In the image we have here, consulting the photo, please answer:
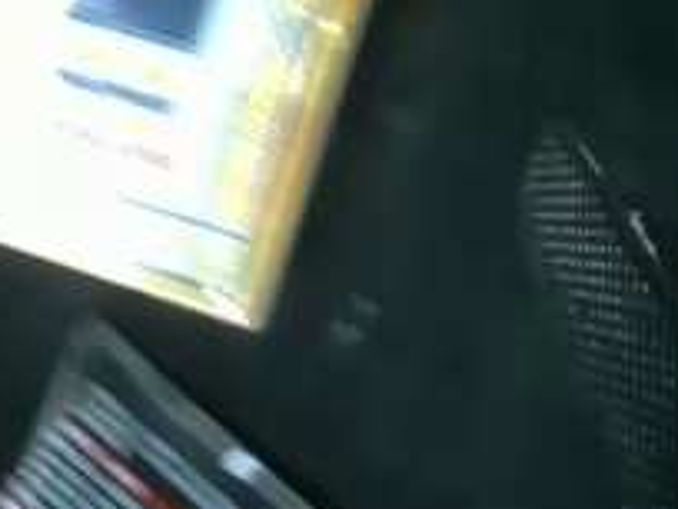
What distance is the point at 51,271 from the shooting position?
0.600 feet

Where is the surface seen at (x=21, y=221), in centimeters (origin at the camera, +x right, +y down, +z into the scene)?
(-4.9, -0.5, 16.2)

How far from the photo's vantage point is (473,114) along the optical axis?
0.561ft

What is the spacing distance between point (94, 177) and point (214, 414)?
0.170 feet

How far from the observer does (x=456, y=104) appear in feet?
0.56

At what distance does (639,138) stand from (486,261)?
0.093ft

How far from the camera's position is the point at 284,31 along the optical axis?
0.498 ft

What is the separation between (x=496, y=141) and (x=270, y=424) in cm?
6.1

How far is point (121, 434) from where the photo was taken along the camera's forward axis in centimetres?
18.4

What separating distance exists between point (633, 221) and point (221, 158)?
0.201 feet

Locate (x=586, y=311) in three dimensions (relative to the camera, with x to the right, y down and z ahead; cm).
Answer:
(2.6, 0.6, 12.6)

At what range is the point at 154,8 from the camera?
15.1 cm

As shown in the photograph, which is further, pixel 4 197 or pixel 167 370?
pixel 167 370

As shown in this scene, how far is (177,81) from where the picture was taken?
0.15 metres

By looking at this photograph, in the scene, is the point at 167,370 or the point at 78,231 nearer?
the point at 78,231

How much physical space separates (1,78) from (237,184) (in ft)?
0.13

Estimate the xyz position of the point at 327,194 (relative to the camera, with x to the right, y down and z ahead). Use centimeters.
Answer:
(-0.2, -1.0, 17.6)

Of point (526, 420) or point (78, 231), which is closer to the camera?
point (78, 231)

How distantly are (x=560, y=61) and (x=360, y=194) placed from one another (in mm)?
35

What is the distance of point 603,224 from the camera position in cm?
12.1

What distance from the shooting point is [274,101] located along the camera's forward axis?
0.15m
